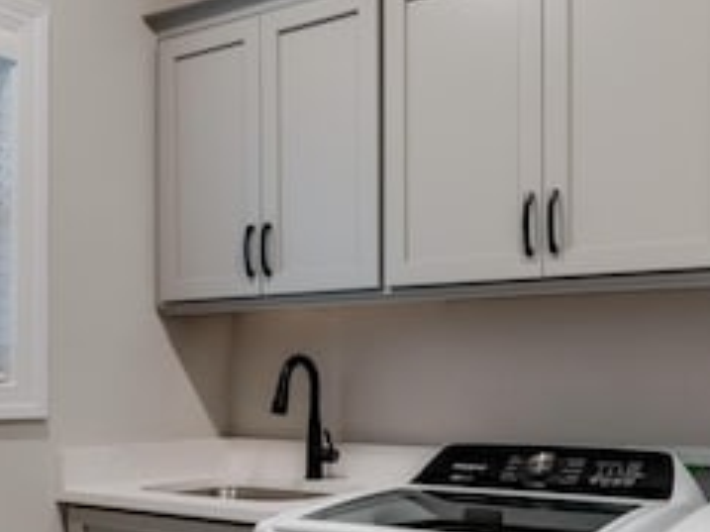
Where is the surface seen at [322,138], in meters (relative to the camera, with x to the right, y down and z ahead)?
(-0.08, -0.32, 2.43)

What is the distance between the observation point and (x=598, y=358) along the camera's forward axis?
226 centimetres

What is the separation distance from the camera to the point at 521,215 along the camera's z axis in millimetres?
2060

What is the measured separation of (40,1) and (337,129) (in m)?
0.83

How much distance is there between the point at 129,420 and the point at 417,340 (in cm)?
86

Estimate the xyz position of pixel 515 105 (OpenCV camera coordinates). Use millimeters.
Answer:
(369, -352, 2089)

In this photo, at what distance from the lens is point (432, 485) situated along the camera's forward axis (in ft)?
6.93

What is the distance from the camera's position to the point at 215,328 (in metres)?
2.95

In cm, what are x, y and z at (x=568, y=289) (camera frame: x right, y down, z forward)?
(48, 6, 201)

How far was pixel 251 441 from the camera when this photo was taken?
2.83 metres

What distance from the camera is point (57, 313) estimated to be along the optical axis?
2.46 metres

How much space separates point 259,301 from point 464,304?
0.57m

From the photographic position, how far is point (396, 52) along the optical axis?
230 centimetres

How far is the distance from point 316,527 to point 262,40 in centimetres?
145

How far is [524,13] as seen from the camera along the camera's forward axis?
2.10 metres

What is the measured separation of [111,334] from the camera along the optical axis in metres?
2.60
